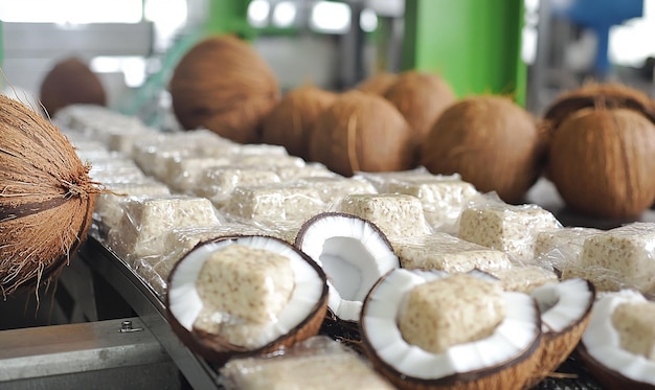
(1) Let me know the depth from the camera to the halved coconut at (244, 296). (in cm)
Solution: Maybe 70.9 centimetres.
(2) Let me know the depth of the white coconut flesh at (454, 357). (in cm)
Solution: Maybe 66.2 centimetres.
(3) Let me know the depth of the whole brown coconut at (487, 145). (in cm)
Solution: Maybe 133.1 centimetres.
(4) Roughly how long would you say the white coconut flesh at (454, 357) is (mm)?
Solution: 102 millimetres or so.
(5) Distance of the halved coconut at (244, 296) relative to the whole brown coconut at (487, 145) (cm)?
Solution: I'd say 67.4 centimetres.
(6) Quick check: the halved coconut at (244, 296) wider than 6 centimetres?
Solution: yes
